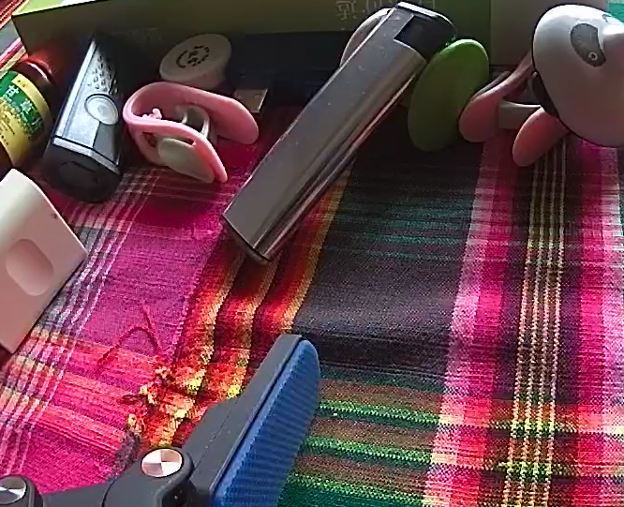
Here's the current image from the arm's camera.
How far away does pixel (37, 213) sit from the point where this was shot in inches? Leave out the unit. 5.8
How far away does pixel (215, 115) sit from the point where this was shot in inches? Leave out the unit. 6.9
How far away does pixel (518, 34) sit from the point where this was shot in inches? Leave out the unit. 6.6
